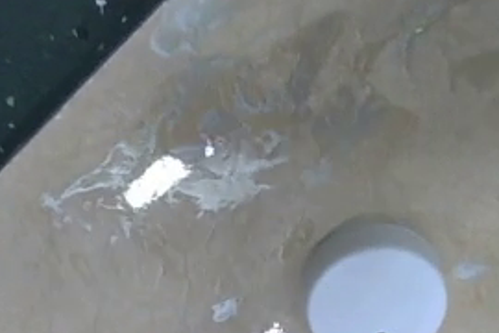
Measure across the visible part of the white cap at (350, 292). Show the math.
Real size: about 3.9 cm
Opposite edges: (301, 304), (440, 272)
Apparent size = sqrt((440 - 301)^2 + (304 - 272)^2) = 143 px
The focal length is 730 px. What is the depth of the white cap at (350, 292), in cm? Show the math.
Distance = focal length * real size / apparent size = 730 * 3.9 / 143 = 19.9 cm
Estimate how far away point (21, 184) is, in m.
0.192
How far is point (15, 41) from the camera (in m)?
0.172
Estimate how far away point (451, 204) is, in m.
0.195
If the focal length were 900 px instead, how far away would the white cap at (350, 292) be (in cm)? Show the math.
Distance = focal length * real size / apparent size = 900 * 3.9 / 143 = 24.5 cm
